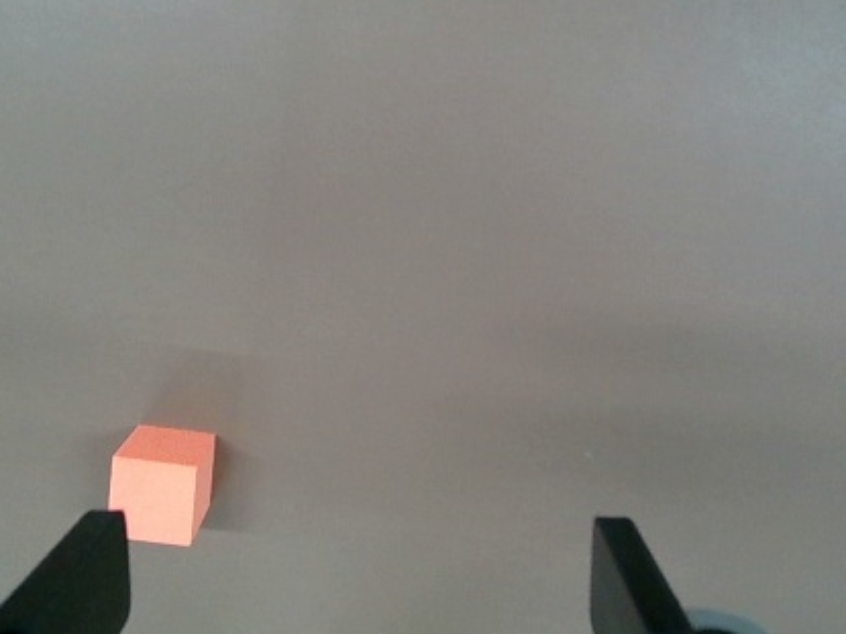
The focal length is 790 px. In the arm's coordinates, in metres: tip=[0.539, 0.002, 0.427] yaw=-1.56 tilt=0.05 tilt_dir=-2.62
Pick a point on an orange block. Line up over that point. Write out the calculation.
Orange block: at (162, 469)
Where the gripper would land: (383, 231)
Error right in the picture ≈ -0.160 m
Error up in the picture ≈ -0.159 m
Picture right, in the arm's axes = (cos(yaw), sin(yaw)) = (cos(-1.56), sin(-1.56)) = (0.011, -1.000)
Picture up, in the arm's axes = (-sin(yaw), cos(yaw)) = (1.000, 0.011)
Move = error right · picture right + error up · picture up = -0.160 · (0.011, -1.000) + (-0.159) · (1.000, 0.011) = (-0.161, 0.158) m
New position = tip + move = (0.539, 0.002) + (-0.161, 0.158) = (0.378, 0.160) m
Length of the move = √((-0.161)² + 0.158²) = 0.226 m
Lined up before moving (within 0.02 m)? 0.226 ≥ 0.02, so no
